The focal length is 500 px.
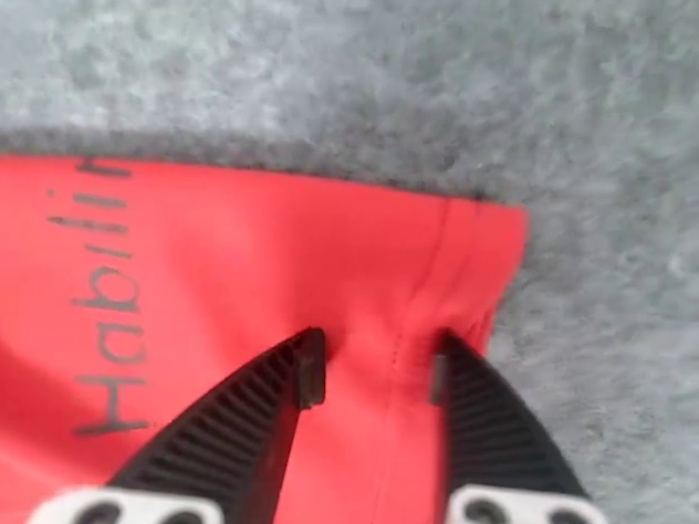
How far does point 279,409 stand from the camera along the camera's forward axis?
10.3cm

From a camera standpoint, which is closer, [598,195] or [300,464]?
[598,195]

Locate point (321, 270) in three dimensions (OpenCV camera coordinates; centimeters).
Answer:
(-0.6, 0.2, 11.1)

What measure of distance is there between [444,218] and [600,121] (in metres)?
0.04

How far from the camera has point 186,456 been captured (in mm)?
87

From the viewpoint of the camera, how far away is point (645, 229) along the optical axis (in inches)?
4.19

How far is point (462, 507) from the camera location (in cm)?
7.4

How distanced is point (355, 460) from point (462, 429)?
49 mm

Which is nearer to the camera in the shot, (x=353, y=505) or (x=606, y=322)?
(x=606, y=322)

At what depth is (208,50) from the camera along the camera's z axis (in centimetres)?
9.6

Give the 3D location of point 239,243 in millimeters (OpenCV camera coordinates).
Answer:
(-24, -4, 108)

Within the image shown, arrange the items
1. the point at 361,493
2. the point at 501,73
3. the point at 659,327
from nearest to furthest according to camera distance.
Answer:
the point at 501,73 < the point at 659,327 < the point at 361,493

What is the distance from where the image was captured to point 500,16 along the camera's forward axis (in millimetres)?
91

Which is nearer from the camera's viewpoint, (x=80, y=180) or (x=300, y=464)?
(x=80, y=180)

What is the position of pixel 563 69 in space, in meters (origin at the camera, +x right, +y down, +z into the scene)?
(0.040, -0.036, 0.094)

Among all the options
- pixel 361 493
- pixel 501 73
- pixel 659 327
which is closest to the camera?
pixel 501 73

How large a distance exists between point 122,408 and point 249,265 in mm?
57

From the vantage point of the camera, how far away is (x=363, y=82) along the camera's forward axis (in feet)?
0.32

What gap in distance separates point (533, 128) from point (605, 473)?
0.333 feet

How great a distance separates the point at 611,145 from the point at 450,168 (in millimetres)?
32

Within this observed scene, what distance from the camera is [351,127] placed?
0.10 metres

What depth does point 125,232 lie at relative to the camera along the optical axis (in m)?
0.11

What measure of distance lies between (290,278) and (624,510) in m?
0.12
